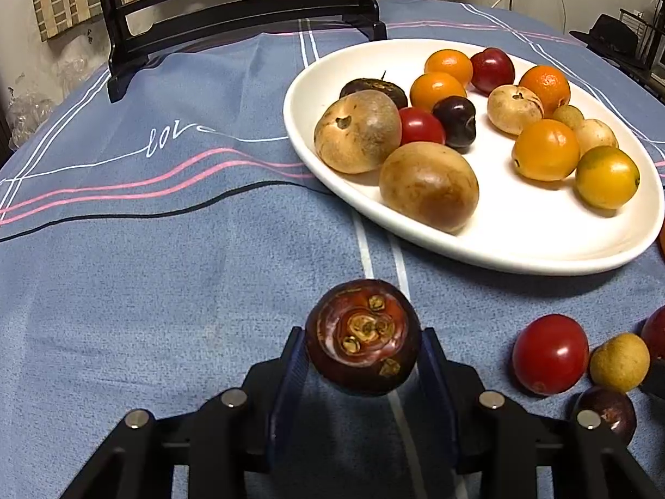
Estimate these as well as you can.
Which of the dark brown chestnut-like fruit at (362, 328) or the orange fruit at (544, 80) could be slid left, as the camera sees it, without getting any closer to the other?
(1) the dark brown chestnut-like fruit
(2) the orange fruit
(1) the dark brown chestnut-like fruit
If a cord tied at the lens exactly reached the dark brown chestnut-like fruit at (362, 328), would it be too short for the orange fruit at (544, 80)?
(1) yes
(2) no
(1) yes
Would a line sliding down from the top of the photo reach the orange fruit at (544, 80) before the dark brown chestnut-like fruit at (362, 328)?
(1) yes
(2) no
(1) yes
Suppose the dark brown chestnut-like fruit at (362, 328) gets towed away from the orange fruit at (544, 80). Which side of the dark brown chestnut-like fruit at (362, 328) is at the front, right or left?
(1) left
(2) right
(1) left
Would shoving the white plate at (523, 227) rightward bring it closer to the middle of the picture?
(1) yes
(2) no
(2) no
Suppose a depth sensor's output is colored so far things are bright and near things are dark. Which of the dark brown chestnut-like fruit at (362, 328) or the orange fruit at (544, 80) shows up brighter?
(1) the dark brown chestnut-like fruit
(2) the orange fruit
(2) the orange fruit
